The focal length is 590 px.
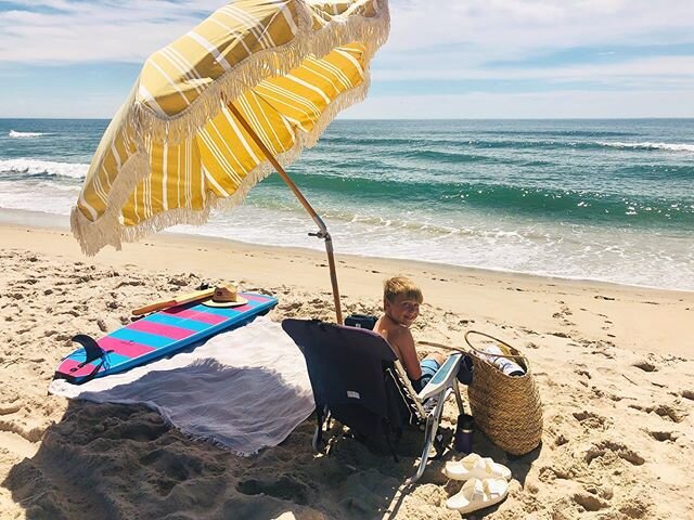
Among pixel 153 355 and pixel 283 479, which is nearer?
pixel 283 479

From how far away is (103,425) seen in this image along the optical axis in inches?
150

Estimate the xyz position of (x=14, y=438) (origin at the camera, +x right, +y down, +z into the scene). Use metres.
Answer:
(-2.07, 1.11, 3.69)

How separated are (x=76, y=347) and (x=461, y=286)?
470cm

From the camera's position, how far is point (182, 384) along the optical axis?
4395 mm

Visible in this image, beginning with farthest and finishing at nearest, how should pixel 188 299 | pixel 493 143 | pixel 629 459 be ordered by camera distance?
pixel 493 143 → pixel 188 299 → pixel 629 459

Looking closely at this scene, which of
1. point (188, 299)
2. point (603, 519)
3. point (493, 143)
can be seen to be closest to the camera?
point (603, 519)

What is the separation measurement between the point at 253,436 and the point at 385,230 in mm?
8667

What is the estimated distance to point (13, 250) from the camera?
355 inches

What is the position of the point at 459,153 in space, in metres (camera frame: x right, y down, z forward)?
(5.57, -5.30, 29.33)

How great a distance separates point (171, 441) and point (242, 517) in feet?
3.11

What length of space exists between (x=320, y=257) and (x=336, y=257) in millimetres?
309

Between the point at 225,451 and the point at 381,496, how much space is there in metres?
1.03

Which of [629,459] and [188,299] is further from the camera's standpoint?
[188,299]

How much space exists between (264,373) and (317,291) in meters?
2.44

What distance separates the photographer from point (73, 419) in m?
3.88

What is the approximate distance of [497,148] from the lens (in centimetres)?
3195

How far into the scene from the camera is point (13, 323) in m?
5.59

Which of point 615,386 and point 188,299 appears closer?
point 615,386

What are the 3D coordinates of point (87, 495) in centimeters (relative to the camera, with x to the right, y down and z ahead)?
(-136, 124, 310)

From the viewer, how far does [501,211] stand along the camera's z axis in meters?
14.6

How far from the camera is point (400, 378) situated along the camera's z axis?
3.19 meters

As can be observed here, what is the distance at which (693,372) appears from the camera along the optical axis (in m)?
4.96
